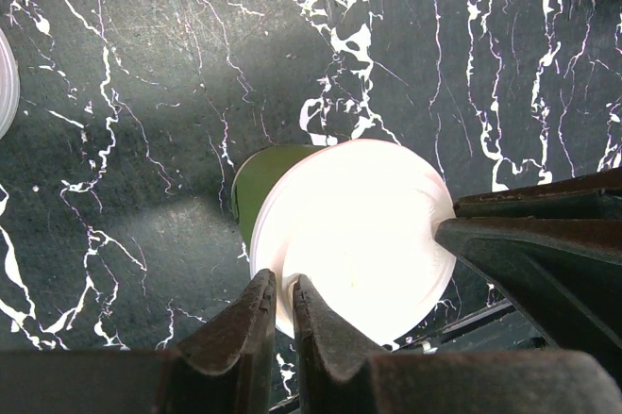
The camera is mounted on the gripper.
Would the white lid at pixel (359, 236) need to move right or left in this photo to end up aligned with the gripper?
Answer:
Left
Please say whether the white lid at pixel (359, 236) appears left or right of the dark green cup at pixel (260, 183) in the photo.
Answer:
Right
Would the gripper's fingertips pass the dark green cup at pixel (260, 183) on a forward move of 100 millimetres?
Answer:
Yep
